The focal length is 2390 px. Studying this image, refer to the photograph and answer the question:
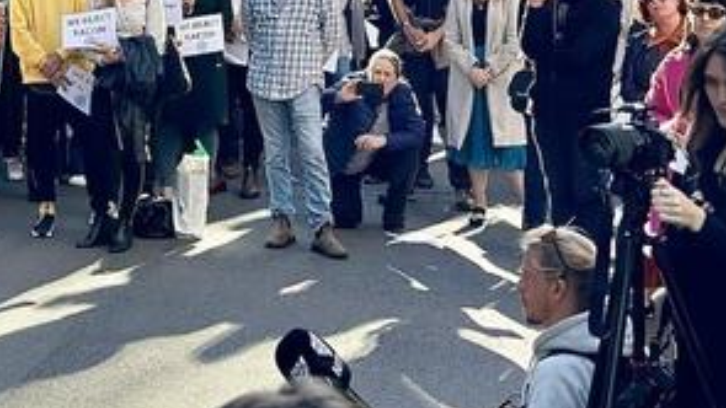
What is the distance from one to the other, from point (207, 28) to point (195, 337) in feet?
13.2

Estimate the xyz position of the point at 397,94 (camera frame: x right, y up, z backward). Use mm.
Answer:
(209, 664, -14506)

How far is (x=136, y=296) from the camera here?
12.2 meters

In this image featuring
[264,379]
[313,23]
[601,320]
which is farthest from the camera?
[313,23]

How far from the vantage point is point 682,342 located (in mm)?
5694

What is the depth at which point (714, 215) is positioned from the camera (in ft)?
19.8

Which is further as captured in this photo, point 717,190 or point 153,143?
point 153,143

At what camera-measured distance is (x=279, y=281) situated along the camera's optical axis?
12.7 meters

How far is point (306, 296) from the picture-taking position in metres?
12.3

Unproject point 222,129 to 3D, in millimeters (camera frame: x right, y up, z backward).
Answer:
(-957, 512, -16322)

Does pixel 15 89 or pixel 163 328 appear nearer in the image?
pixel 163 328

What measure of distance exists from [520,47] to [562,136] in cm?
111

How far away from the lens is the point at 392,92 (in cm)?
1448

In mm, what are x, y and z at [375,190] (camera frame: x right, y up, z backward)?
(85, 93, -16506)

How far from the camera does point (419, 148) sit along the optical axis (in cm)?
1468

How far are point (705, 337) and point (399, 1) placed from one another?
33.9 ft

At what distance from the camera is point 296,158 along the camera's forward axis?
13.7 meters

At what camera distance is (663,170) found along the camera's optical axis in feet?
18.2

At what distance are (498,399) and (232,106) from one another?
21.4 ft

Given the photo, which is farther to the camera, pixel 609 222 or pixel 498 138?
pixel 498 138

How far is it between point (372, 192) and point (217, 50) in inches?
81.3

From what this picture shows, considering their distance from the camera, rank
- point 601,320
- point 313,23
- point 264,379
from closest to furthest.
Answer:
1. point 601,320
2. point 264,379
3. point 313,23

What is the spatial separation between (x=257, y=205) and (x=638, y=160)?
10264 mm
